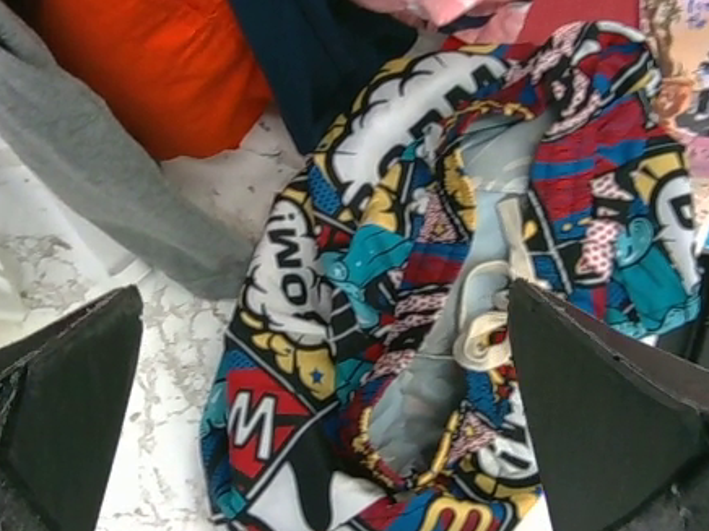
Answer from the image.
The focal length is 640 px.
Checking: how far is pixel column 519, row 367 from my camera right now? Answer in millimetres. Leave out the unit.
144
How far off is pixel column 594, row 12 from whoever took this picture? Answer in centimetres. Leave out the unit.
50.8
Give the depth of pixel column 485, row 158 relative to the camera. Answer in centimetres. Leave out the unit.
43.6
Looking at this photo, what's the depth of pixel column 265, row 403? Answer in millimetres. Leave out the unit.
390
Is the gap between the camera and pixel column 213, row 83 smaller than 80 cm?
Yep.
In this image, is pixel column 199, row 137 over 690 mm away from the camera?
Nope.
